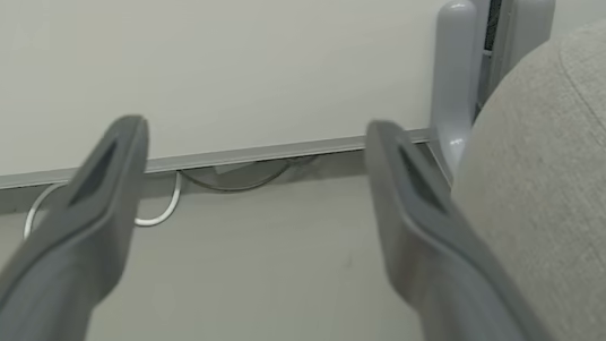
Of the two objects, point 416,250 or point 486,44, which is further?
point 486,44

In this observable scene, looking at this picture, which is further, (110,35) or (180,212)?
(180,212)

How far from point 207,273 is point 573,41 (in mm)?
447

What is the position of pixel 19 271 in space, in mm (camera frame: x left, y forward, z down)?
(37, 72, 13)

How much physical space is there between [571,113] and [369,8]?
31.8 centimetres

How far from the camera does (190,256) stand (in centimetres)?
64.4

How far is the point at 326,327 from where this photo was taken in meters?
0.568

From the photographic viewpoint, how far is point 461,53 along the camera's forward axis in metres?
0.595

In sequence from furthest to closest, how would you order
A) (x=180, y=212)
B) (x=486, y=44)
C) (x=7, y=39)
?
1. (x=180, y=212)
2. (x=486, y=44)
3. (x=7, y=39)

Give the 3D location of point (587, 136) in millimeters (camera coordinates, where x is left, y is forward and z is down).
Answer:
(-128, 258, -16)

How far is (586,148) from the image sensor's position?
254 millimetres

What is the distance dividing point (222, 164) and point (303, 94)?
0.137 m

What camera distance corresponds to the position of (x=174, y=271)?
63.0cm

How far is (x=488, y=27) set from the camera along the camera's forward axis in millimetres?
596

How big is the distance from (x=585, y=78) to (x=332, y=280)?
1.261ft

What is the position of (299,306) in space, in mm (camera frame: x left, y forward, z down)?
(6, 589, 138)

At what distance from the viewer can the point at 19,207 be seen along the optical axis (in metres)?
0.716

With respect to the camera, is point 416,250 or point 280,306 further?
point 280,306

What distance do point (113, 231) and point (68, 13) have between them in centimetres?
50.8

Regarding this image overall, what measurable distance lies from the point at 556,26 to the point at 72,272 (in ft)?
2.076

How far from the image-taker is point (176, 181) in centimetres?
72.9

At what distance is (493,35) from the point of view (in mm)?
605

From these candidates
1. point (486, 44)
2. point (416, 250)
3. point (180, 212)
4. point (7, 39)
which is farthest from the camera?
point (180, 212)
